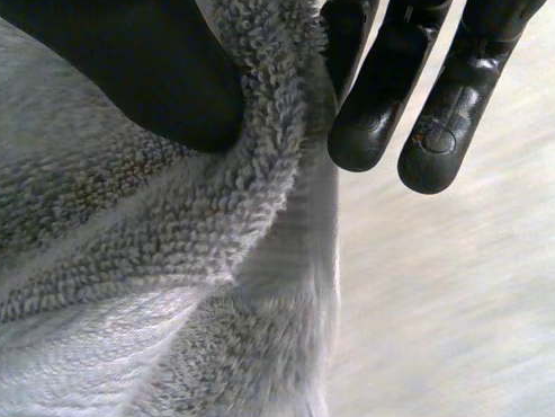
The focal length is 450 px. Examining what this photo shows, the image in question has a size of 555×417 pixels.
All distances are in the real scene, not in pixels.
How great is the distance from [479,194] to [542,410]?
27.6 cm

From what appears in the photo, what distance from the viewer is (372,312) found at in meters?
0.573

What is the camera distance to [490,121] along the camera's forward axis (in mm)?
564

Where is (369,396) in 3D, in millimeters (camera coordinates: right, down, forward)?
(117, 236, 570)

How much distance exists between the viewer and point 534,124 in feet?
1.824

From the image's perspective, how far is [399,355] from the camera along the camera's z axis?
56.7cm

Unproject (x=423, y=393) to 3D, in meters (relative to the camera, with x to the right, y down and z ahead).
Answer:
(0.184, 0.232, 0.562)

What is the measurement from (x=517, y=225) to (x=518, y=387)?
7.85 inches

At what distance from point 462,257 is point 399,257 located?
0.261 ft

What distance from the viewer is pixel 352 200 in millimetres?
581

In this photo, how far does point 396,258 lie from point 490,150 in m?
0.186

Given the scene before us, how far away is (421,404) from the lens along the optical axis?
0.562 m

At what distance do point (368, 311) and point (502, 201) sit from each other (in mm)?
223

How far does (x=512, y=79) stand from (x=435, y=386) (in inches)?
16.01

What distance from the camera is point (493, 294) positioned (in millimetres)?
556

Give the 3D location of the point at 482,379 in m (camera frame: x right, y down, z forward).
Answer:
(0.256, 0.212, 0.555)

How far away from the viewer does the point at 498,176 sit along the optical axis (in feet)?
1.836

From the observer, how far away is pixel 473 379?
21.88 inches
